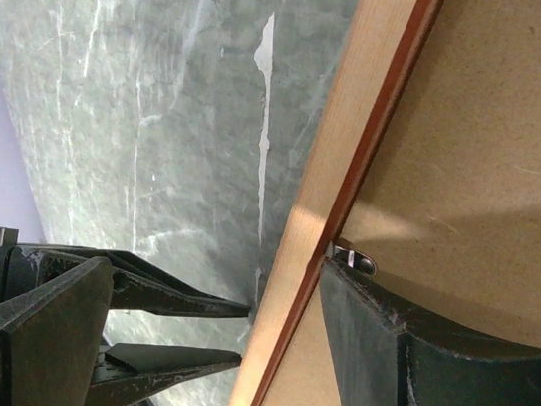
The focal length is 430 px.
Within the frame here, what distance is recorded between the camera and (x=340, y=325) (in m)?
0.122

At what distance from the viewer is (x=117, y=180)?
1.052 feet

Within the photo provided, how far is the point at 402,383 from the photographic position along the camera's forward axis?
0.260 feet

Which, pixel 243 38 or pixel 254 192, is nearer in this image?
pixel 243 38

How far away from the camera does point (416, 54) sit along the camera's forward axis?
11.0 centimetres

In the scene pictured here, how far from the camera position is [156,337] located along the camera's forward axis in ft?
1.248

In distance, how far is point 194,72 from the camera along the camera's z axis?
197 millimetres

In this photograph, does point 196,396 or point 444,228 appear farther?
point 196,396

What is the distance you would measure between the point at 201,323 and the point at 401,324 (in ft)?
0.733

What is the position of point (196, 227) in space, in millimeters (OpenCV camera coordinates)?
(-43, 14, 247)

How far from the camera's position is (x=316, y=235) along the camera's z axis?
0.151 meters

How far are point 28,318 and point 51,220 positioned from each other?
56.0 centimetres

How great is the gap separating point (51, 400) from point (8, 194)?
0.636 meters

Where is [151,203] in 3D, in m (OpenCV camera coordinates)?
(-0.080, 0.000, 0.286)

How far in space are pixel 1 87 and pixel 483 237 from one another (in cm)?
63.0

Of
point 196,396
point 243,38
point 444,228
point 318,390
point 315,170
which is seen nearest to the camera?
point 444,228

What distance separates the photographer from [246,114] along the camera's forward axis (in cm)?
17.9

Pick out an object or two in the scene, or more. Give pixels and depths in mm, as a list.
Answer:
- counter (151, 123): 247 mm
